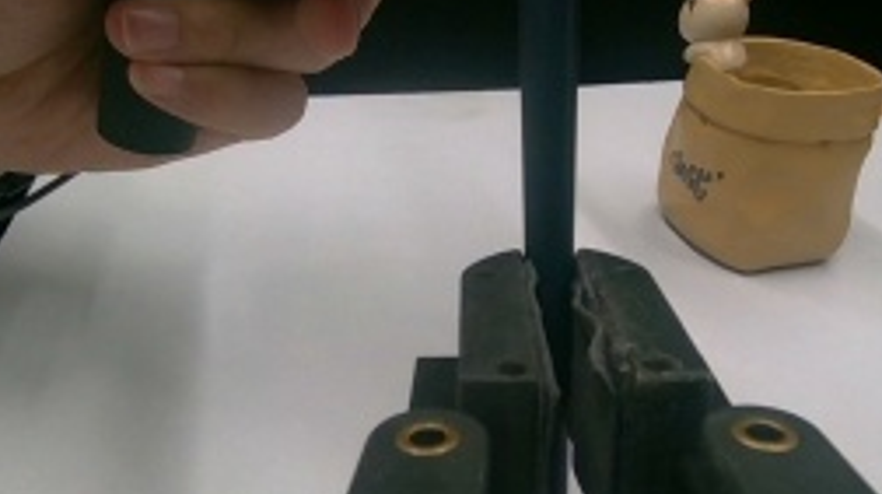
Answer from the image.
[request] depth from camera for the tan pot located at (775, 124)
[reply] About 27.7 cm.
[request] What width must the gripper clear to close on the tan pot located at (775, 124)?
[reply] About 7.4 cm.
